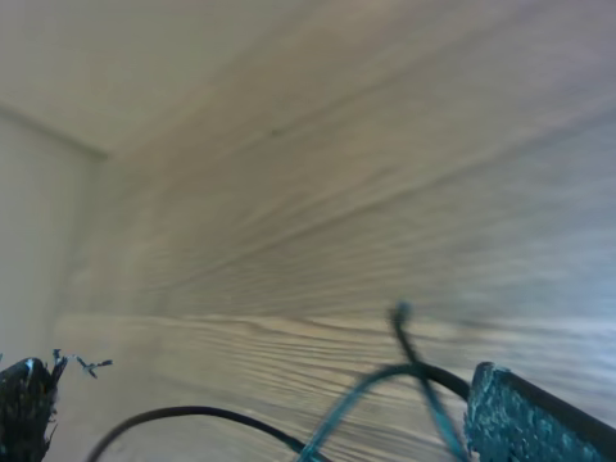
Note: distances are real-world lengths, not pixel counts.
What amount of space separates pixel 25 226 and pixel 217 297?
0.670 m

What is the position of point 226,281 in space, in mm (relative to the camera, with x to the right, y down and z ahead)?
(-90, 55, 450)

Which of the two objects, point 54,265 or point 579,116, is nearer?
point 579,116

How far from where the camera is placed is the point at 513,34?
29.8cm

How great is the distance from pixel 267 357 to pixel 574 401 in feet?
0.750

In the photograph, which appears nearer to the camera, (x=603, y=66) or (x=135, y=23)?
(x=603, y=66)

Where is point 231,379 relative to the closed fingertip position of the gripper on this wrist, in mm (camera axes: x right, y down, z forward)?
(-65, 108, 301)

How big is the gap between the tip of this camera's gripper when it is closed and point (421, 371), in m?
0.201

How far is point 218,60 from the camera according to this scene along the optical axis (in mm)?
616

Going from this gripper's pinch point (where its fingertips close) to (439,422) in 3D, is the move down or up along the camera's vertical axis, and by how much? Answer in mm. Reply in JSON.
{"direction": "down", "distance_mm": 79}

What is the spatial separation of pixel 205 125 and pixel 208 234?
7.65 inches

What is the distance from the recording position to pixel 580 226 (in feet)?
0.772

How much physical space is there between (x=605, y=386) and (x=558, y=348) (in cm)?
2.4

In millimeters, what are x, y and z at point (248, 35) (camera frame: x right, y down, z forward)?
(-82, -267, 560)

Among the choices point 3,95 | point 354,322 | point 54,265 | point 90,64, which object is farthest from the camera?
point 54,265

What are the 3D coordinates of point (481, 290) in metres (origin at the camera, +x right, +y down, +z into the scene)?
(0.104, 0.036, 0.261)

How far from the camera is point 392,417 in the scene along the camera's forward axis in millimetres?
274

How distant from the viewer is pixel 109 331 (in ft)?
2.090

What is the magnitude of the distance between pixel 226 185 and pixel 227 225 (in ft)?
0.192

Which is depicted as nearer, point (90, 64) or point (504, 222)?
point (504, 222)

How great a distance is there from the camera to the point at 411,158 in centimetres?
32.7

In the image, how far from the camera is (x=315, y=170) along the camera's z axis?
403mm

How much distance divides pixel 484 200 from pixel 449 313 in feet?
0.247

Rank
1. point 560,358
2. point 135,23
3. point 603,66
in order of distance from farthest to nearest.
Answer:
point 135,23 → point 603,66 → point 560,358

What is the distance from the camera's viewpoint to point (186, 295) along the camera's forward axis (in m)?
0.501

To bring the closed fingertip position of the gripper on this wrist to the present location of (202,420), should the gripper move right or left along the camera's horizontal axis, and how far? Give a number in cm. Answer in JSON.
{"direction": "left", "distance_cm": 9.6}

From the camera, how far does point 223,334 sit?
0.426 m
